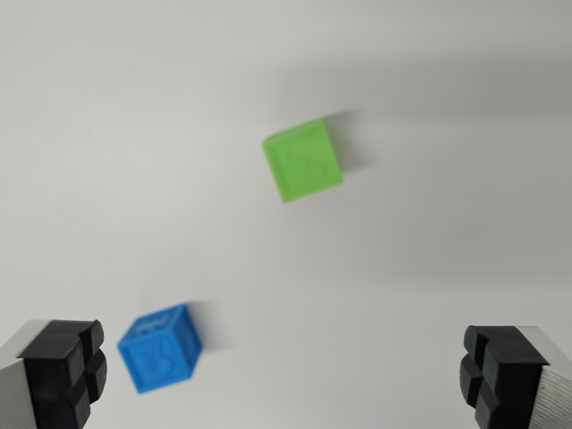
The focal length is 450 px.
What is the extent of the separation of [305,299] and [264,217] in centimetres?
9.4

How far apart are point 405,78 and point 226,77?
15.9 centimetres

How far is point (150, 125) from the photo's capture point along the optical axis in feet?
1.366

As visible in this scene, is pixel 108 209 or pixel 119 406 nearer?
pixel 108 209

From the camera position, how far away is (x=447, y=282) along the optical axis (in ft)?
1.466

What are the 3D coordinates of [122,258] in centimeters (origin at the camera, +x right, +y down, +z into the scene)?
(-16.8, 4.2, 44.7)

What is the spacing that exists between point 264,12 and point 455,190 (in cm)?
23.5

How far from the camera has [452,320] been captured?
45.6 cm

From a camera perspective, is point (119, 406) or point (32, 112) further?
point (119, 406)

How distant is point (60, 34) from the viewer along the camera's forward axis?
399 millimetres

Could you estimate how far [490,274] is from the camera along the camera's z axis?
0.444 metres

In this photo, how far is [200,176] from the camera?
426 millimetres

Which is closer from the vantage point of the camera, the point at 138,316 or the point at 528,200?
the point at 528,200

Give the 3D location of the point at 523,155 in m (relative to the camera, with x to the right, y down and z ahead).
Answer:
(0.210, -0.056, 0.417)

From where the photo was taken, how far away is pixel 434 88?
405 mm

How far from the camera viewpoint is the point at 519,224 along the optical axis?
0.432 meters

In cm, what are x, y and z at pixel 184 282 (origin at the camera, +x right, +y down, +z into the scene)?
(-10.8, 6.7, 45.1)

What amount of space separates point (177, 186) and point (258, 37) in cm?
15.4

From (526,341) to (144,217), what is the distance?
391 mm

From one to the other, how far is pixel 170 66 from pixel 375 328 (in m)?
0.318

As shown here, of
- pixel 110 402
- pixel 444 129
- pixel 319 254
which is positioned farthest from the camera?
pixel 110 402

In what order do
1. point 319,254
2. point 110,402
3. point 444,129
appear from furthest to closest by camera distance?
point 110,402 > point 319,254 > point 444,129

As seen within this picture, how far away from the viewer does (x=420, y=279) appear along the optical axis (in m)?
0.446
